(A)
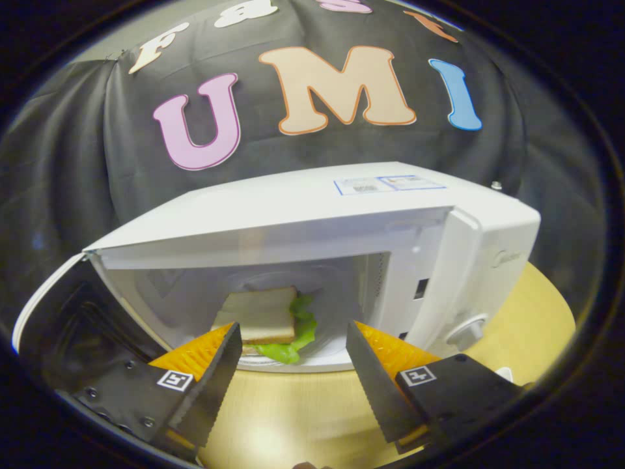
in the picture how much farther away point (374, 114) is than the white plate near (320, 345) 7.8 in
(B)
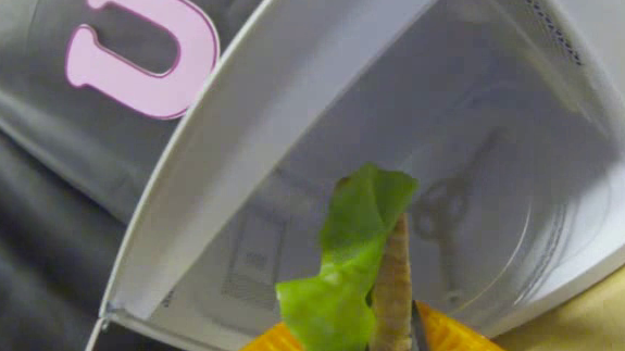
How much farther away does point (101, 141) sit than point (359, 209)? 20.8 in
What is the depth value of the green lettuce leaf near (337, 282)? 4.3 in
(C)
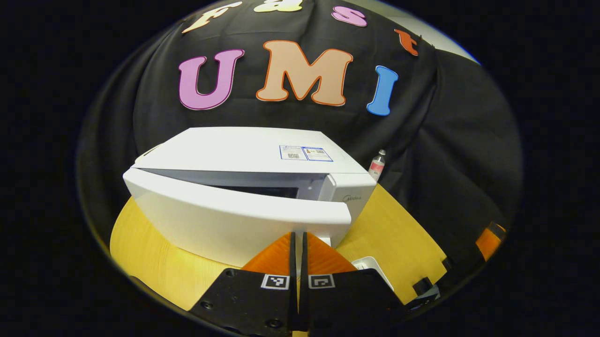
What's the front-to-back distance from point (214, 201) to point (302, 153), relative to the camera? 5.1 in
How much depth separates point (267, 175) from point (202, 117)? 12.0 in
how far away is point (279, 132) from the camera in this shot 13.7 in
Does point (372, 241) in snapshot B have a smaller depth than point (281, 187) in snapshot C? Yes
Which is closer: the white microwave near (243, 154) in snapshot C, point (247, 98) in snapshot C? The white microwave near (243, 154) in snapshot C
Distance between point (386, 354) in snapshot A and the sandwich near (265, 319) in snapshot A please 7.6 in
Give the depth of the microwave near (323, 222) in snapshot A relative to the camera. 4.6 in
